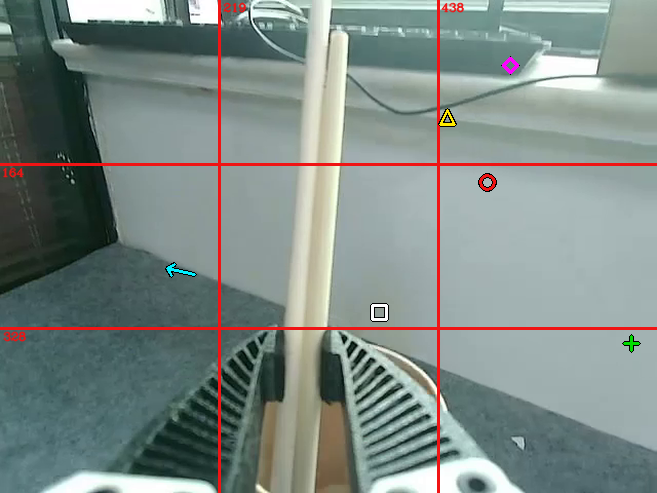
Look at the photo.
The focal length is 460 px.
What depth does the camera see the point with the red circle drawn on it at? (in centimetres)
34.5

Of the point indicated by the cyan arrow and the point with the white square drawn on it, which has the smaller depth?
point with the white square drawn on it

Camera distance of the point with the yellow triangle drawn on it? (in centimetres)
32.0

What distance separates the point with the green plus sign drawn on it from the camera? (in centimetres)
33.5

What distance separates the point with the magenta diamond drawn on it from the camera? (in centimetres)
29.1

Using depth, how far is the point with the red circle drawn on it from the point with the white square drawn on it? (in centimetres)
17.3

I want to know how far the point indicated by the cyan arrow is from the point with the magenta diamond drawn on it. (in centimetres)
47.9

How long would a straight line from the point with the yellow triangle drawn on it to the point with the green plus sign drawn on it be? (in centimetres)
21.0

